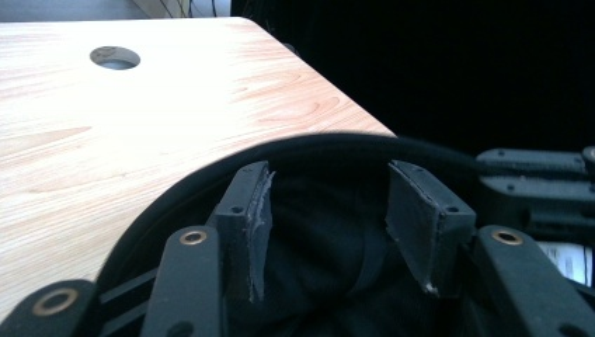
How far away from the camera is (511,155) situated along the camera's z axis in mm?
133

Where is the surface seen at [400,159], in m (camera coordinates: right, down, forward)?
(0.040, -0.004, 0.120)

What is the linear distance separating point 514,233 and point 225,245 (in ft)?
0.218

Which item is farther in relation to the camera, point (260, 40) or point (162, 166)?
point (260, 40)

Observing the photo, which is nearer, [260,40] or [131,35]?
[131,35]

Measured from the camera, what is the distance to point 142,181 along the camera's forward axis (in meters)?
0.244

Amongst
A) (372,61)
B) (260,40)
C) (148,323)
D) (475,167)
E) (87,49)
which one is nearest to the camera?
(148,323)

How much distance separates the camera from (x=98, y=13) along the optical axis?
138.3cm

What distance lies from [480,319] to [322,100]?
37.0 cm

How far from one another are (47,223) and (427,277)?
234 mm

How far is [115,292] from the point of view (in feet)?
0.210

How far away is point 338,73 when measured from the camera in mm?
1369

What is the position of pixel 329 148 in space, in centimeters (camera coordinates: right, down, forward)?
(1.2, -0.8, 11.8)

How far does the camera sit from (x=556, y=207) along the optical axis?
4.60 inches

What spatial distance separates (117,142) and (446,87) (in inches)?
42.37

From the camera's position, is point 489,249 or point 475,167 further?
point 475,167

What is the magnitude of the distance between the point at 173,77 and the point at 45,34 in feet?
0.466

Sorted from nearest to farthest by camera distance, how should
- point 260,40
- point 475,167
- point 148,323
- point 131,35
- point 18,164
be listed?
point 148,323, point 475,167, point 18,164, point 131,35, point 260,40

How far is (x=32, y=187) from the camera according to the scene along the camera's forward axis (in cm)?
21.5

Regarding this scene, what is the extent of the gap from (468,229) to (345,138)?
5.8 centimetres

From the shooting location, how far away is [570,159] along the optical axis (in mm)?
128

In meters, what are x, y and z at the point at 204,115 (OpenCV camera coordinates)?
(-0.099, -0.056, 0.321)

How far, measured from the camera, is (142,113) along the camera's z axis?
29.7cm
